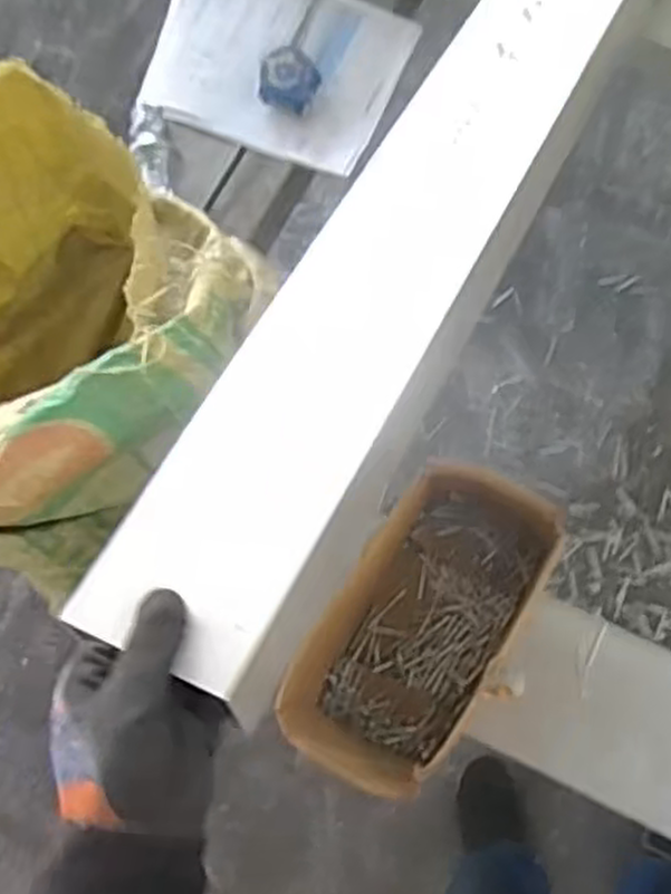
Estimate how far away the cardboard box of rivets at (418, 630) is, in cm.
73.3
